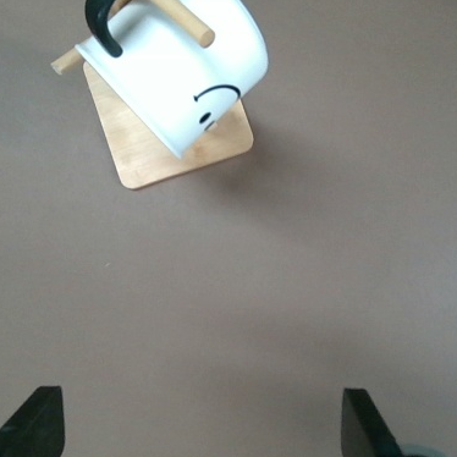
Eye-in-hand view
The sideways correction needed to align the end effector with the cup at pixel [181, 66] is 0.019 meters left.
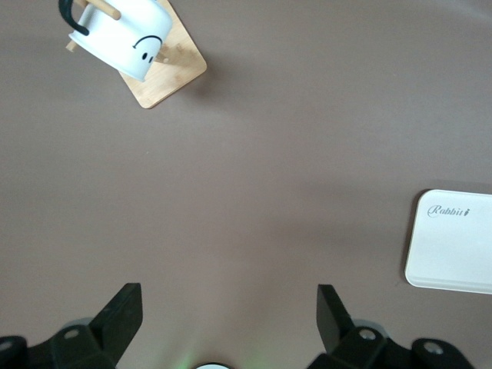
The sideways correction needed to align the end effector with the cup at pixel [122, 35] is 0.131 meters left.
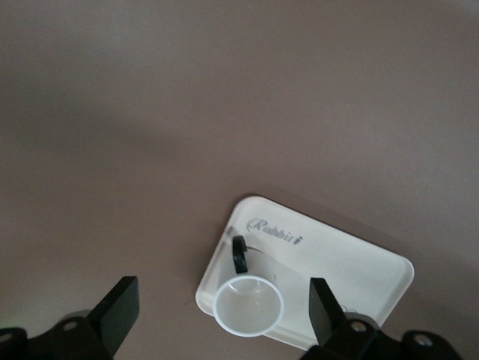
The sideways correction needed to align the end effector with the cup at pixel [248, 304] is 0.021 meters right.
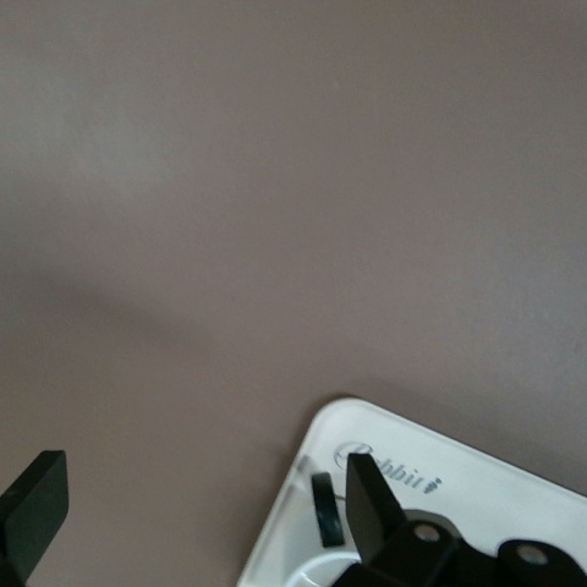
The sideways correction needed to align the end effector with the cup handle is 0.075 meters right.
